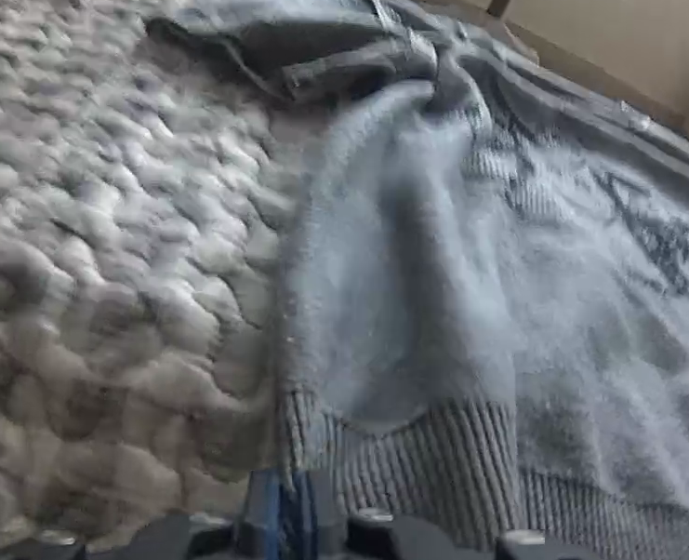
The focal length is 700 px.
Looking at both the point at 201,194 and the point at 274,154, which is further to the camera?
the point at 274,154

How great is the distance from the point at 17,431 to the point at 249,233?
4.10 inches

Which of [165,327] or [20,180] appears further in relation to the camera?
[20,180]

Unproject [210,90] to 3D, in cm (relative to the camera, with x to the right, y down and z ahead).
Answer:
(-6.3, -9.1, 31.9)

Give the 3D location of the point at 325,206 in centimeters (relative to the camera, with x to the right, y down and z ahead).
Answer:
(-0.6, -2.6, 24.5)

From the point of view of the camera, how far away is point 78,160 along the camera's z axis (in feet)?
0.80

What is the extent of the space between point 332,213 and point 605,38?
8.254 feet

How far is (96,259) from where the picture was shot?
8.02 inches

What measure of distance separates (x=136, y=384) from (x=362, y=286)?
7.6cm

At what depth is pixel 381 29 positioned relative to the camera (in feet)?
1.21

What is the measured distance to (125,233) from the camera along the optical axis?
217 millimetres

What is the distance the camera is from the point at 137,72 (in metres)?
0.32

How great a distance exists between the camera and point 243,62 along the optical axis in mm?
337

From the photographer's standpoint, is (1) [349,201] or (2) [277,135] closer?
(1) [349,201]

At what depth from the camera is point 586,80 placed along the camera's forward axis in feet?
7.99

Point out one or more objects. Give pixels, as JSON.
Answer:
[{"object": "grey-blue knit sweater", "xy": [618, 300]}]

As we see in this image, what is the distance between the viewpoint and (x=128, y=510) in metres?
0.17

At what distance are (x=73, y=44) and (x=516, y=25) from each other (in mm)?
2312
